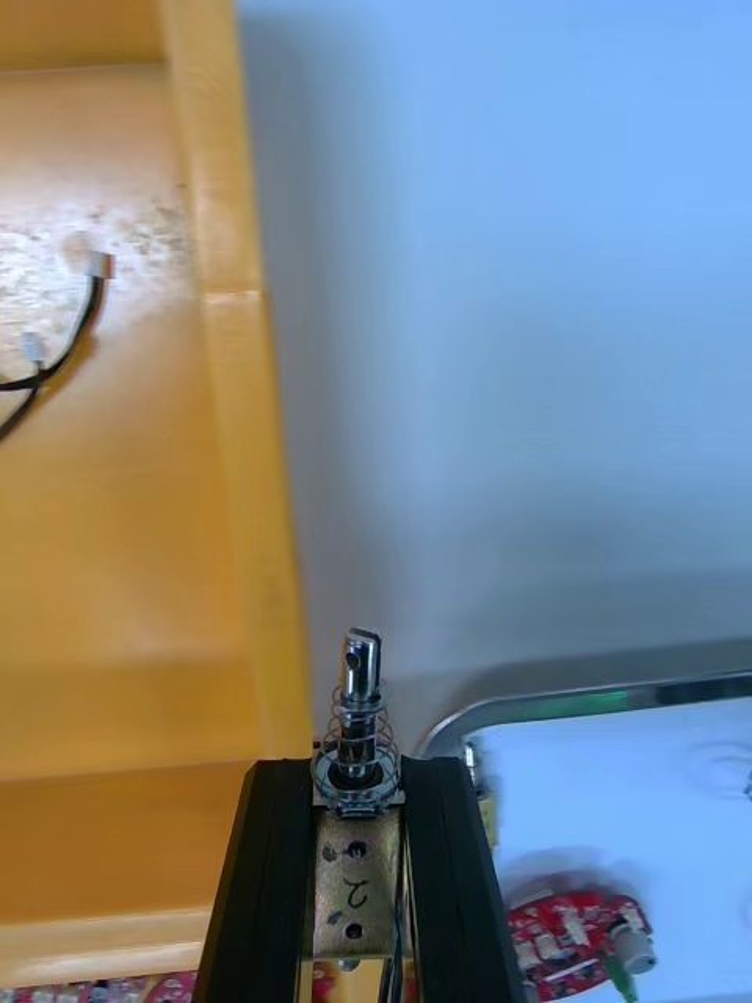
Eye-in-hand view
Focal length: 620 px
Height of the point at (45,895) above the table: 5.6 centimetres.
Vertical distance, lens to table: 22.9 centimetres.
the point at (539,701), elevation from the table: 2.8 centimetres.
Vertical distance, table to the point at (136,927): 6.7 centimetres.
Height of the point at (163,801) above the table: 1.8 centimetres.
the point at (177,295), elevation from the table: 0.0 centimetres.
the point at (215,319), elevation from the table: 6.6 centimetres.
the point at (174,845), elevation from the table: 3.9 centimetres.
